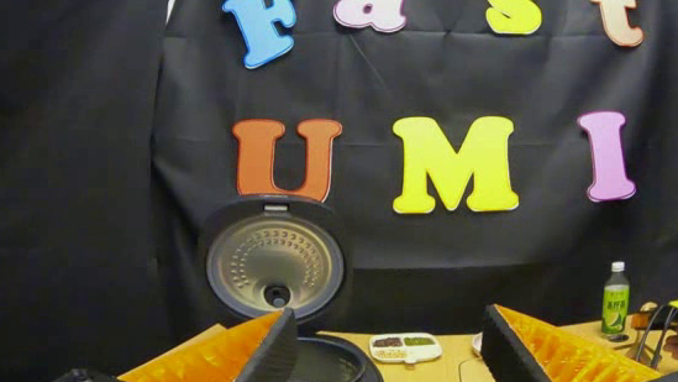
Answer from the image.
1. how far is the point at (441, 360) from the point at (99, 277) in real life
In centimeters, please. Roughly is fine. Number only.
86
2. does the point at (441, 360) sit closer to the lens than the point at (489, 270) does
Yes.
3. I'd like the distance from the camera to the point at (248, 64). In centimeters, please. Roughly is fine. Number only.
108
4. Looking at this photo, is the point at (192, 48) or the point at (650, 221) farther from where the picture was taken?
point at (192, 48)
